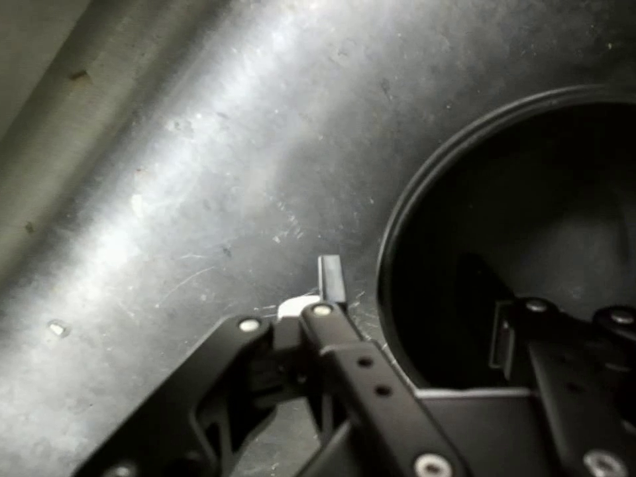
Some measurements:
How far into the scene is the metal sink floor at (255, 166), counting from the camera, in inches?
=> It's 8.1 inches away.
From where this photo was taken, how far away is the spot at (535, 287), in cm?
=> Somewhere near 20.2 centimeters.
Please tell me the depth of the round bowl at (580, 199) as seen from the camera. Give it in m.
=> Its depth is about 0.191 meters.
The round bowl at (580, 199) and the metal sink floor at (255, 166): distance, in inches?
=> Best guess: 5.2 inches.
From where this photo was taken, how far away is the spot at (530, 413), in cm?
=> Roughly 9.0 centimeters.
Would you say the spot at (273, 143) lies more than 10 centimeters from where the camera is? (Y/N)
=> Y
